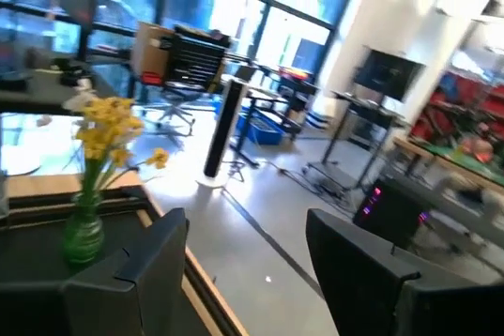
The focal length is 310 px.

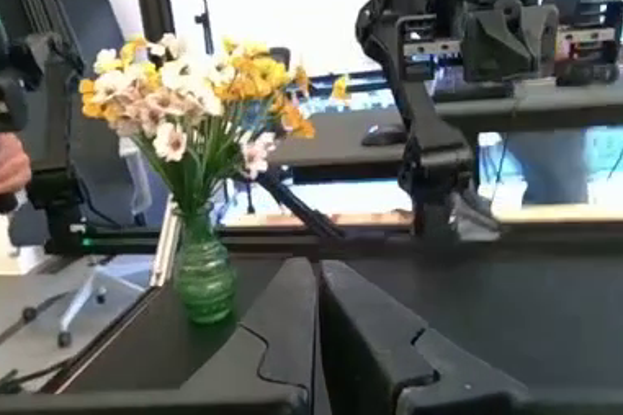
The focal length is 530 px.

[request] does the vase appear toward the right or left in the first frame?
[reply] left
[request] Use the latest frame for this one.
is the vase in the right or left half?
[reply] left
